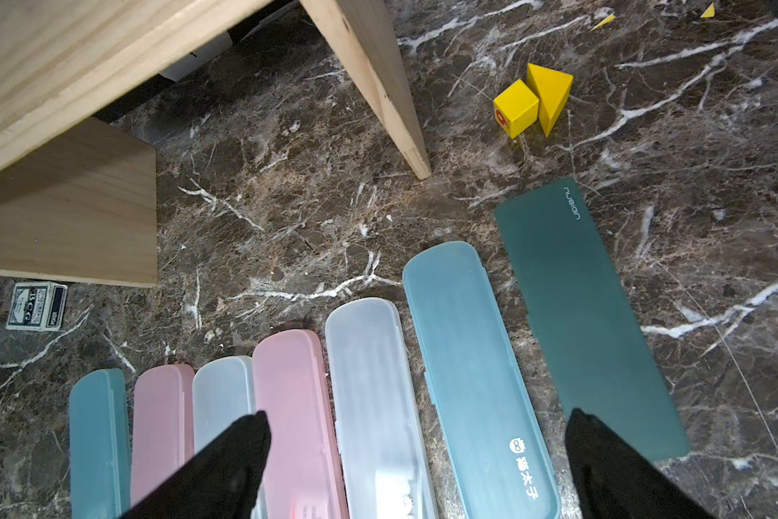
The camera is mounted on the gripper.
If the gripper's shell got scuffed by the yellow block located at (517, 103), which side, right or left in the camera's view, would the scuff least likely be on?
Left.

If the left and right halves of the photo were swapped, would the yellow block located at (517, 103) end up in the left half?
Yes.

